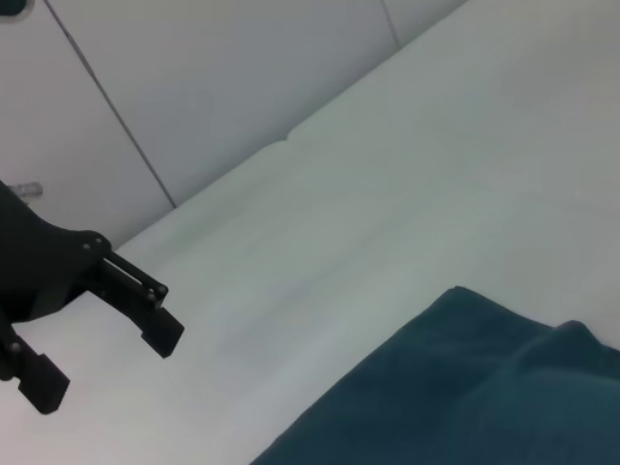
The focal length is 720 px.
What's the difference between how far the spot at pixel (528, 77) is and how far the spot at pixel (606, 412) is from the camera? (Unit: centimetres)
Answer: 37.2 cm
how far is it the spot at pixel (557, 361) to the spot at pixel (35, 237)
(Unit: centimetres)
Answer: 29.2 cm
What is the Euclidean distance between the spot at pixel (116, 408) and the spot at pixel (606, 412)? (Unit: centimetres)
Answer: 36.8 cm
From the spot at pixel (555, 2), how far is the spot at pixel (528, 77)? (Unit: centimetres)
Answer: 19.4 cm
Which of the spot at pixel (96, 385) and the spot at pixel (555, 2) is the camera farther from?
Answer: the spot at pixel (555, 2)
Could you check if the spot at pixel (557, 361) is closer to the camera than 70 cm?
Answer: yep
